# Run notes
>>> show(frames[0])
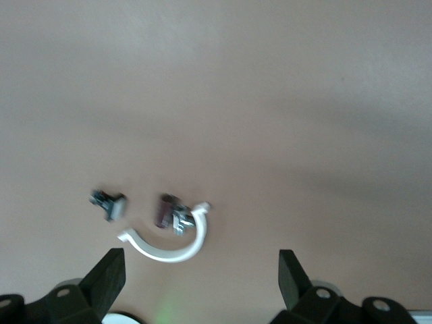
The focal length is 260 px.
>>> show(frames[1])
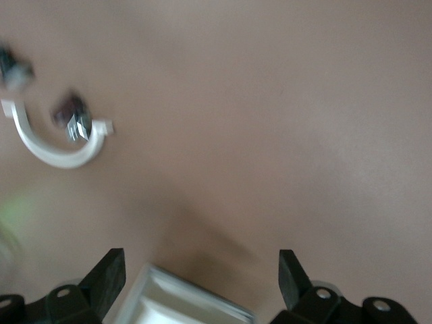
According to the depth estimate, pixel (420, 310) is 56.2 centimeters from the camera.
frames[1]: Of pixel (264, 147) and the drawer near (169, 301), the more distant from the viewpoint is the drawer near (169, 301).
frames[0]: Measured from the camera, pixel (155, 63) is 41.8 centimeters away.
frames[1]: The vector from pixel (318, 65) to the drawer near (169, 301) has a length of 55.5 centimeters.
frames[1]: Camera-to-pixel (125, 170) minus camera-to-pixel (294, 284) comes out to 39.5 centimeters.
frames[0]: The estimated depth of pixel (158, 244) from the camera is 54.5 centimeters.
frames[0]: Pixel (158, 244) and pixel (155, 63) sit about 35.4 centimeters from each other.
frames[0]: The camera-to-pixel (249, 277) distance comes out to 54.2 centimeters.
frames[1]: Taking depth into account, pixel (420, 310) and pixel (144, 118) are 70.0 centimeters apart.
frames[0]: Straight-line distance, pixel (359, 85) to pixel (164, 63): 30.1 centimeters.
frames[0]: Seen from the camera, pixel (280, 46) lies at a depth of 38.4 centimeters.
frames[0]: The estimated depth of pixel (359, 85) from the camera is 38.7 centimeters.
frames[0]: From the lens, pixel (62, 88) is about 45.4 centimeters away.
